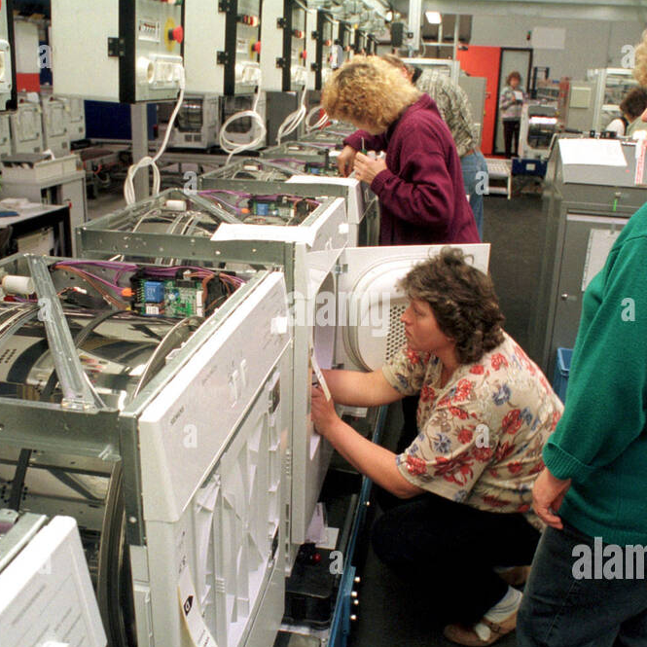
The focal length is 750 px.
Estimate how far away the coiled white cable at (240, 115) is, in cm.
319.2
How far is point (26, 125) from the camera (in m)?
5.47
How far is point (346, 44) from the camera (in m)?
6.68
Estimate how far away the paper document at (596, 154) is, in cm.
312.5
